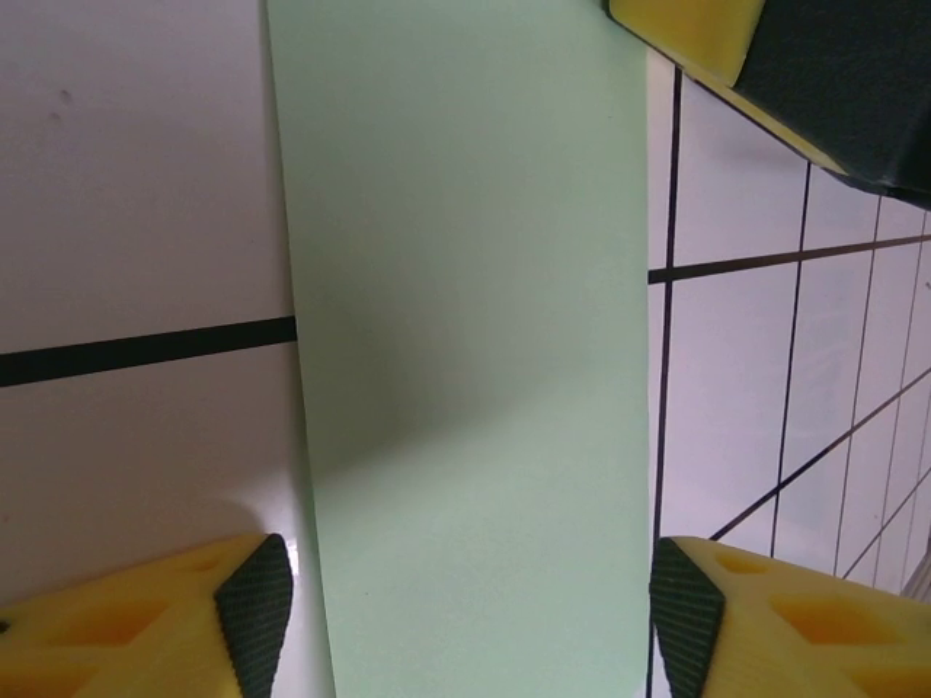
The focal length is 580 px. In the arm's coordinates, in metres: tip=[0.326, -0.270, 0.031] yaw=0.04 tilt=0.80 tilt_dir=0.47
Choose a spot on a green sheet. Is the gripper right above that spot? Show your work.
Green sheet: at (463, 138)
Spot straight below the gripper: (390, 516)
Offset right in the picture ≈ 0.017 m
Offset up in the picture ≈ 0.071 m
Picture right, in the arm's axes = (cos(yaw), sin(yaw)) = (cos(0.04), sin(0.04)) = (0.999, 0.040)
Picture up, in the arm's axes = (-sin(yaw), cos(yaw)) = (-0.040, 0.999)
Move = offset right × picture right + offset up × picture up = 0.017 × (0.999, 0.040) + 0.071 × (-0.040, 0.999) = (0.014, 0.072) m
Goal = tip + move = (0.326, -0.270) + (0.014, 0.072) = (0.340, -0.198) m
Distance to move = √(0.014² + 0.072²) = 0.073 m
Lined up (within 0.02 m)? 0.073 ≥ 0.02, so no
